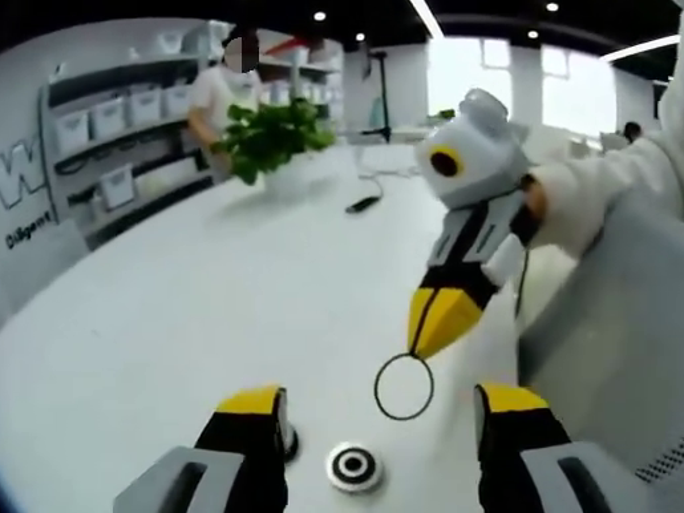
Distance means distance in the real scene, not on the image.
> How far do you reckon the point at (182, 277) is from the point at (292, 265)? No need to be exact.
The distance is about 22 centimetres.
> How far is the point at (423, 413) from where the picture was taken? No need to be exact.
Roughly 21 centimetres from the viewpoint.
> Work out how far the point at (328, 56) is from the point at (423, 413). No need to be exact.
Somewhere around 470 centimetres.
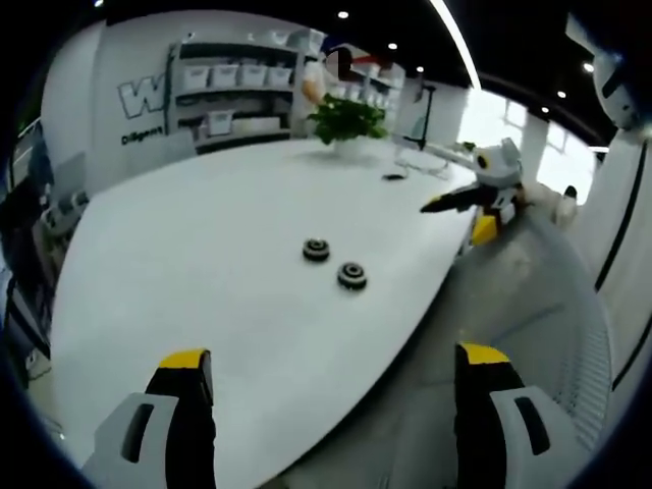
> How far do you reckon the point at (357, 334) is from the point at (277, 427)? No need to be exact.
The distance is about 14 centimetres.
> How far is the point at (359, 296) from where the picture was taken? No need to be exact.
Roughly 29 centimetres from the viewpoint.
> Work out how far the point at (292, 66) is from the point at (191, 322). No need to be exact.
Somewhere around 315 centimetres.
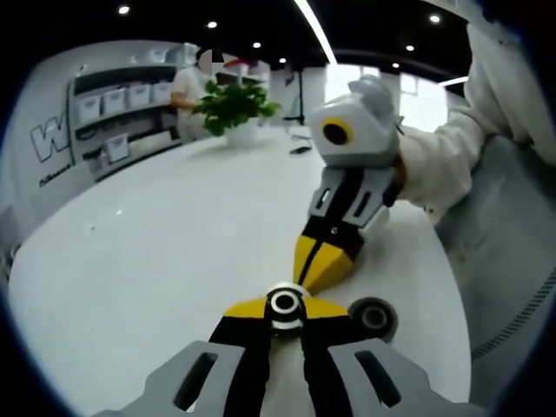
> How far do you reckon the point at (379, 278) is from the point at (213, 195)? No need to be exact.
The distance is about 30 centimetres.
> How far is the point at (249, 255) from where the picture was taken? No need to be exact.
Roughly 19 centimetres from the viewpoint.
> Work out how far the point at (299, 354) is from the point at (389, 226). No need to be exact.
Somewhere around 20 centimetres.
